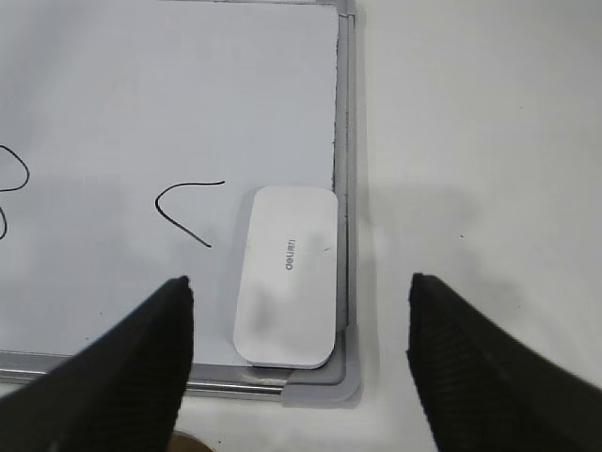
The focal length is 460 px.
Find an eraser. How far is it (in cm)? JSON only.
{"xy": [287, 275], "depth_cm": 29.8}
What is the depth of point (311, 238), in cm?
31.7
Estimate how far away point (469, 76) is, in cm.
45.0
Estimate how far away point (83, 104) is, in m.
0.430
